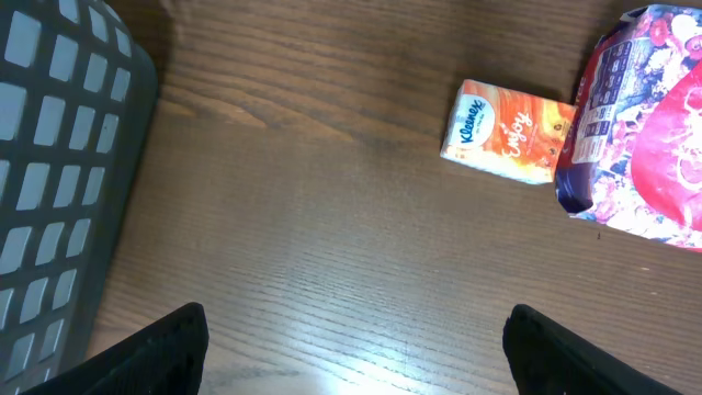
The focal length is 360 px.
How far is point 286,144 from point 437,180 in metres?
0.119

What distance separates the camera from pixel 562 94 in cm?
25.7

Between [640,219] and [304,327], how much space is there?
0.770 ft

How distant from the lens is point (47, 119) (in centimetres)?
18.7

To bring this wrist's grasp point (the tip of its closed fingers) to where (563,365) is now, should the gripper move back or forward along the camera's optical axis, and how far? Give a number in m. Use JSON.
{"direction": "back", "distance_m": 0.025}

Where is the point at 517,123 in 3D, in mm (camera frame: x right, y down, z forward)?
(106, -49, 229)

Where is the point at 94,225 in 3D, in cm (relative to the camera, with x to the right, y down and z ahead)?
(-18.5, 1.9, 25.3)

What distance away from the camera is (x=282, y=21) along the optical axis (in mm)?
279

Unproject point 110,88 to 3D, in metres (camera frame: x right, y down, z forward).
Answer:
(-0.156, -0.071, 0.227)

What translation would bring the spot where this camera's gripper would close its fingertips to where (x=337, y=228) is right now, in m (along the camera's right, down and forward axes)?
(-0.011, -0.011, 0.179)

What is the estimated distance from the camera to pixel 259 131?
281mm

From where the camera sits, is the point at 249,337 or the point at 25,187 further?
the point at 249,337

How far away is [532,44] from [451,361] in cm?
24.2

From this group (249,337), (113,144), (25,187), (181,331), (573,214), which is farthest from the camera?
(249,337)

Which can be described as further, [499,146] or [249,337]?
[249,337]

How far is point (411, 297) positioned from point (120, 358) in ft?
0.740

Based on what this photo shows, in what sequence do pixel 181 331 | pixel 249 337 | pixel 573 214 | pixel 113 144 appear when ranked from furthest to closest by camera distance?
pixel 249 337 > pixel 113 144 > pixel 573 214 > pixel 181 331

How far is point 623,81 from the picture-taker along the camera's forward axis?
20.3cm

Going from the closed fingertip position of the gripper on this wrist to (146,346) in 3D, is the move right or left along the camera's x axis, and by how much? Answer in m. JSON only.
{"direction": "left", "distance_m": 0.041}

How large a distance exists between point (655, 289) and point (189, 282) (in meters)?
0.349

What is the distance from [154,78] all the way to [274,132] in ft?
0.342

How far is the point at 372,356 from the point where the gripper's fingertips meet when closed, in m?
0.197

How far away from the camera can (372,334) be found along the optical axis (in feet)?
0.892

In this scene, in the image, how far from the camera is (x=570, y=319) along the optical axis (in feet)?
0.840

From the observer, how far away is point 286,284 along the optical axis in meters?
0.279

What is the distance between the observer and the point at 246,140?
282mm

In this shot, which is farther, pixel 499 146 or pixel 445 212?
pixel 445 212
